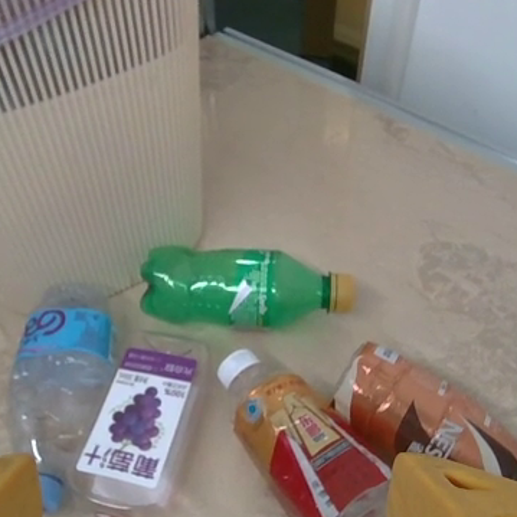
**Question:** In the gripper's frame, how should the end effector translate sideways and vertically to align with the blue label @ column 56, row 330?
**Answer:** Left 11.4 cm and down 14.4 cm

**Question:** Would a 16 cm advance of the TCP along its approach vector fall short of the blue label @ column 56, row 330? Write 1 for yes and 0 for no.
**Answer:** 1

